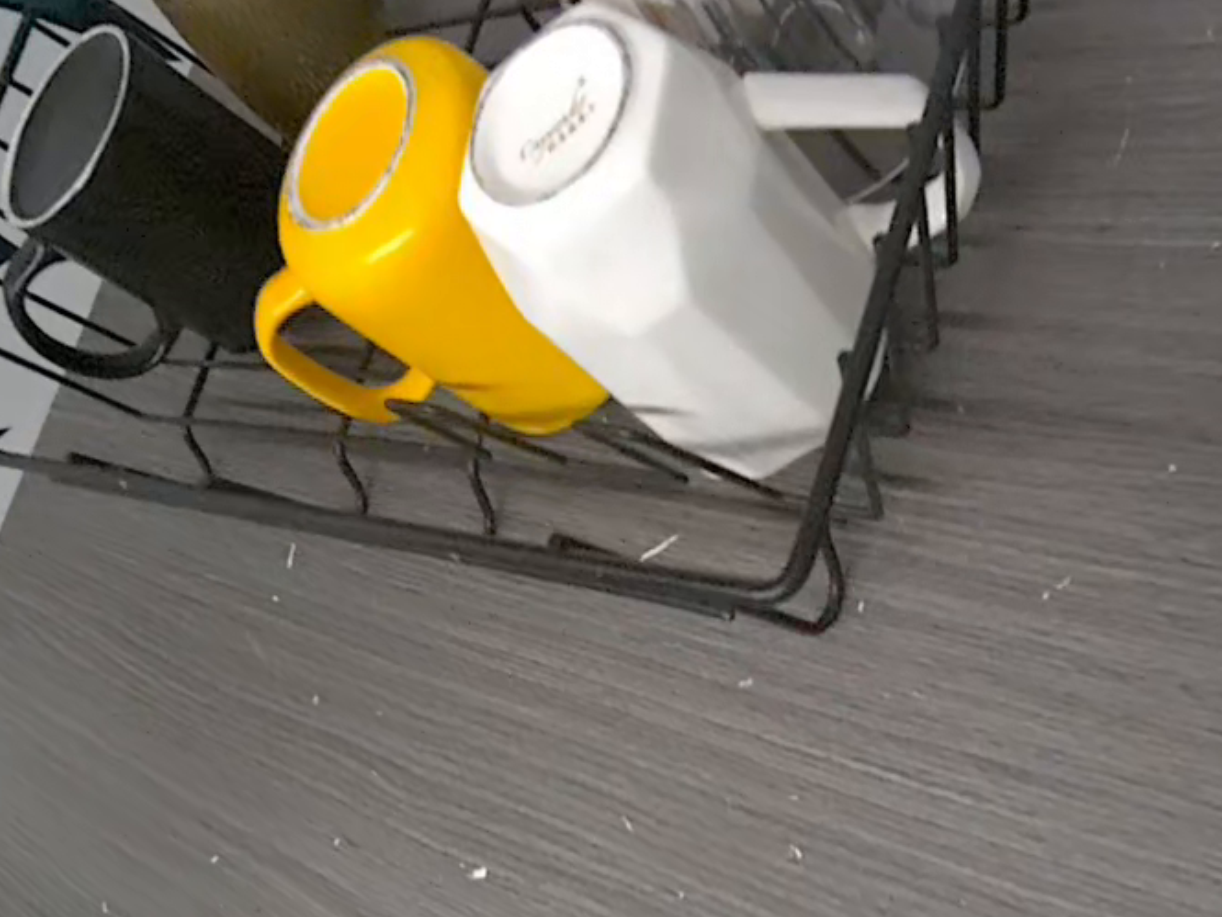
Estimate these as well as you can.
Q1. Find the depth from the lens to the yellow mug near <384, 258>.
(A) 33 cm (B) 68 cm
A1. (A)

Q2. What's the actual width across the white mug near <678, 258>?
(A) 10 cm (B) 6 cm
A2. (A)

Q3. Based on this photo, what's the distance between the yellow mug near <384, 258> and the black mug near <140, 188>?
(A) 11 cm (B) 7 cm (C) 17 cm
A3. (C)

